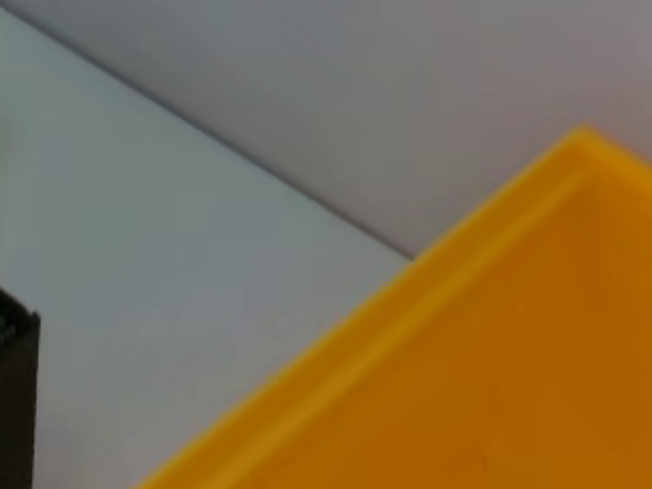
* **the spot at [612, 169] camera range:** 0.328 meters.
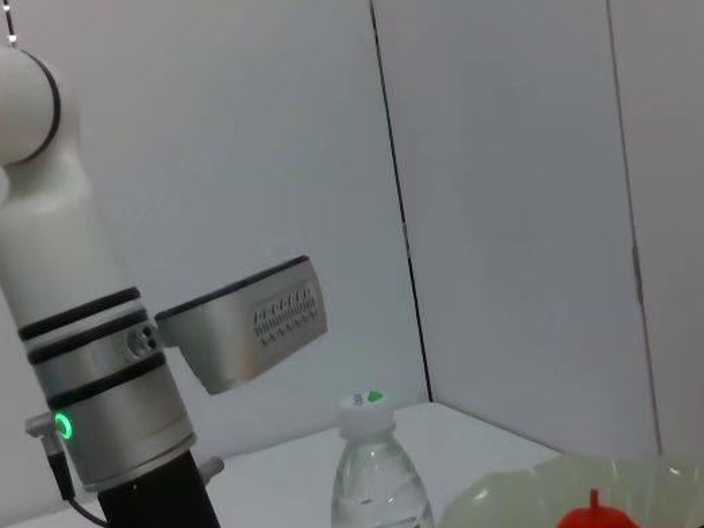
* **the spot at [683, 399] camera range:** 0.635 meters.
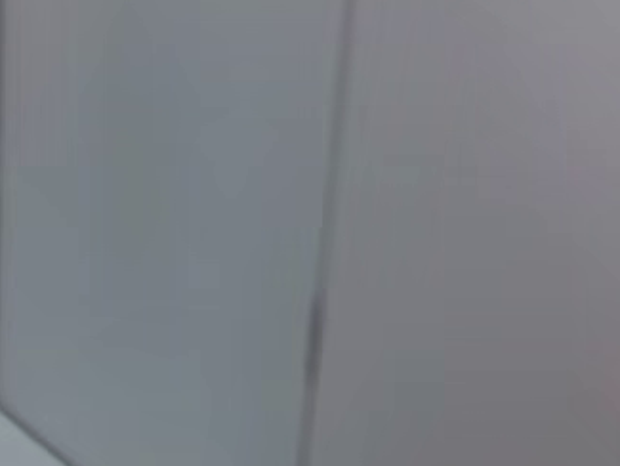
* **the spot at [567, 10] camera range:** 0.470 meters.
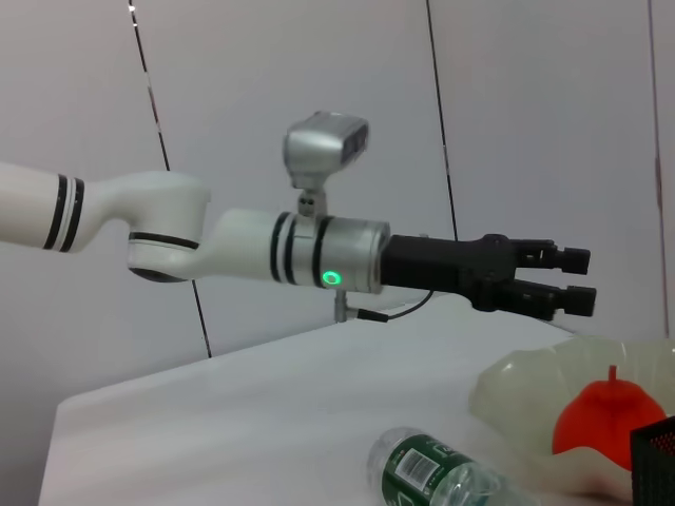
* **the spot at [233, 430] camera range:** 0.658 meters.
